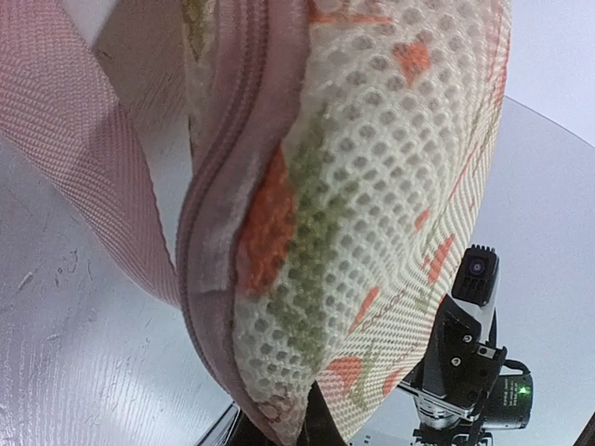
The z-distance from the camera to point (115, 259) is 0.079 m.
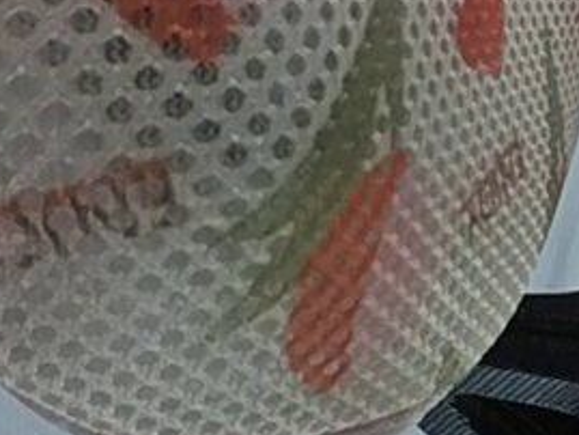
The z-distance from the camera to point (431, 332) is 0.107 m.
